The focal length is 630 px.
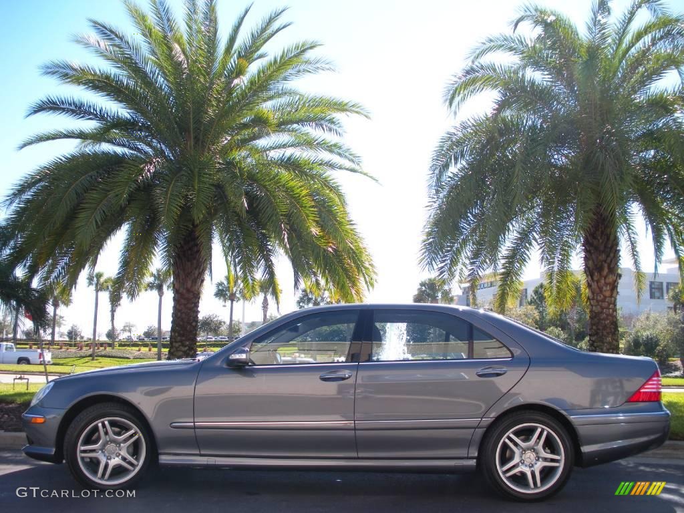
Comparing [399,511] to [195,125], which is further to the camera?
[195,125]

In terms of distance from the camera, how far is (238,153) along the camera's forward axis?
12211 mm

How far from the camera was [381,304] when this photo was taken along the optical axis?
5.52 m

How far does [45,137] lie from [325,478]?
939 centimetres

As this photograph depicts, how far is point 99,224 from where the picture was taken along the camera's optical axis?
1021cm

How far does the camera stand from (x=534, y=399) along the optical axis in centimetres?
502

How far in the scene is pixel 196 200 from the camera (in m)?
10.2

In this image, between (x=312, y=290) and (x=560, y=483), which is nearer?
(x=560, y=483)

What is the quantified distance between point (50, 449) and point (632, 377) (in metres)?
4.86

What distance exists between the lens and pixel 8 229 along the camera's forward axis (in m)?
11.0

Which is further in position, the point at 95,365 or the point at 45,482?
the point at 95,365

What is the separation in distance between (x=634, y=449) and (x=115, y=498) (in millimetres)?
4189

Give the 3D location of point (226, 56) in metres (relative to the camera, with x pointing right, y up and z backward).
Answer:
(-2.15, 3.74, -11.70)

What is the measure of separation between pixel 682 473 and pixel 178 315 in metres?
8.62

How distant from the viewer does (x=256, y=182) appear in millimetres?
10945

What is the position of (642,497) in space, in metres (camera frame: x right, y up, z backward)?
(2.52, -2.02, -5.25)

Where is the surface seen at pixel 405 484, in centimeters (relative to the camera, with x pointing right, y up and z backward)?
(58, -206, -564)

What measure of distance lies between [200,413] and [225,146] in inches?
302

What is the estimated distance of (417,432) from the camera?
4.99 meters

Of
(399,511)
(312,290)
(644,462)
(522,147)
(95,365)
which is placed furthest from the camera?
(95,365)

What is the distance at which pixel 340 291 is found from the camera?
1149cm

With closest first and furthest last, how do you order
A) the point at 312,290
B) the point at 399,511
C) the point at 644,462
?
the point at 399,511 < the point at 644,462 < the point at 312,290

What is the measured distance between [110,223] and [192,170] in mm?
1893
